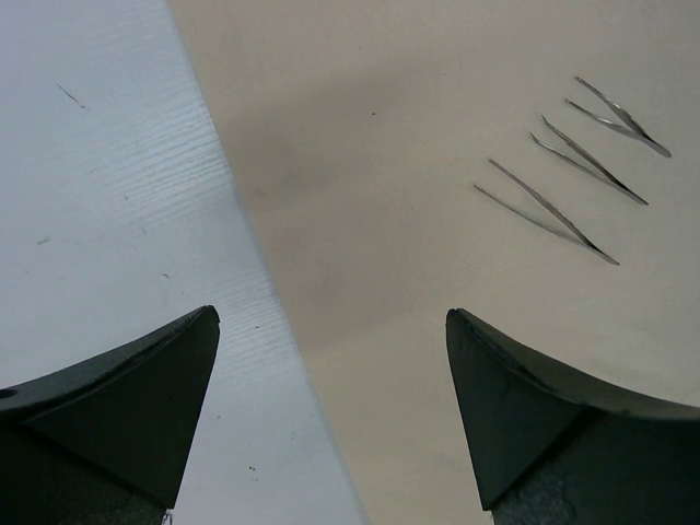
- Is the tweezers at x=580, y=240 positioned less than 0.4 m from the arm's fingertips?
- yep
